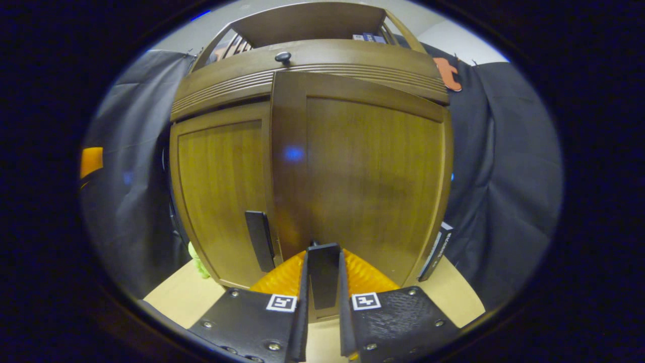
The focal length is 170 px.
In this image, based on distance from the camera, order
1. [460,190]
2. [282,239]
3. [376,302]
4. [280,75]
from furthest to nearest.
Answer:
[460,190] → [282,239] → [280,75] → [376,302]

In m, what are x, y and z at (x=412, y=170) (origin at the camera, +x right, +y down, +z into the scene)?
(0.091, -0.018, 0.146)

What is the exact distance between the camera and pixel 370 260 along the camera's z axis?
6.73 inches

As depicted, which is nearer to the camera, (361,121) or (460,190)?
(361,121)

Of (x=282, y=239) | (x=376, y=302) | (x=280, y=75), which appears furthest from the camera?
(x=282, y=239)

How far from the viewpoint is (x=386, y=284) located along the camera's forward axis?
0.074 metres

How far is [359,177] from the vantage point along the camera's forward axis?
0.140 meters

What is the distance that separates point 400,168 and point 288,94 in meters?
0.125

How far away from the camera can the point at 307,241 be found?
14.6cm

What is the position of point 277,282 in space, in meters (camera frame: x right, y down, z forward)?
(-0.028, 0.067, 0.079)

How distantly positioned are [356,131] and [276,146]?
66 mm

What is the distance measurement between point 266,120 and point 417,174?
0.537ft

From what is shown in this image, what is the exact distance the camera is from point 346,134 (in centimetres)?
12.7

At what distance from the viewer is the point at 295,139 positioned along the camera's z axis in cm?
11.9

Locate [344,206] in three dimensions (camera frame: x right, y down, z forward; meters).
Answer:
(0.019, 0.022, 0.146)

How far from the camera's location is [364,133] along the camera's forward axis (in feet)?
0.422

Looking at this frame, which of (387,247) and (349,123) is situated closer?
(349,123)

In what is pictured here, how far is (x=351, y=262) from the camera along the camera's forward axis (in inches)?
4.07

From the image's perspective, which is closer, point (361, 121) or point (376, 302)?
point (376, 302)

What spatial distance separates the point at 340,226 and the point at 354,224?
14 millimetres

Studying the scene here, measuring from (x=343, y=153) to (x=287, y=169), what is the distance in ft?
0.156

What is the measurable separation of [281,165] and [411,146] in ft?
0.403

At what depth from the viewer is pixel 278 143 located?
11.7cm
